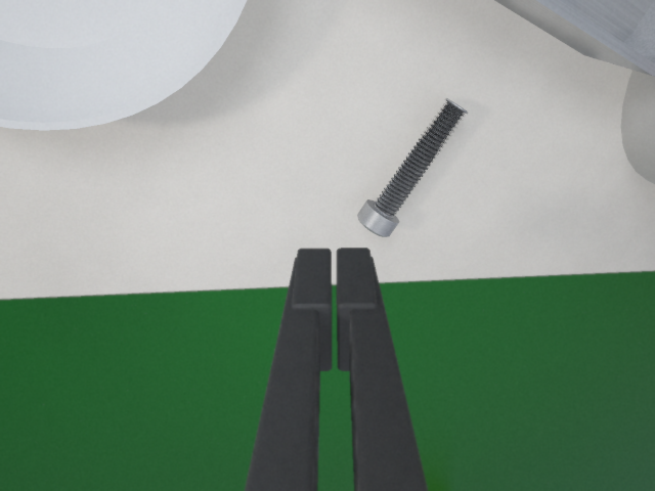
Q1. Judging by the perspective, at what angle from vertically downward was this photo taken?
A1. 36°.

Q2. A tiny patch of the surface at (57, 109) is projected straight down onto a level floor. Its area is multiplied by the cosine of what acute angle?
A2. 60°.

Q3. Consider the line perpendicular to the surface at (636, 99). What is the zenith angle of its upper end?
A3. 90°.

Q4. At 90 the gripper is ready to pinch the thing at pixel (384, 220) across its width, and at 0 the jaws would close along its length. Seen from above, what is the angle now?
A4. 57°.

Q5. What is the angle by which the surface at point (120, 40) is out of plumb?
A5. 40°.

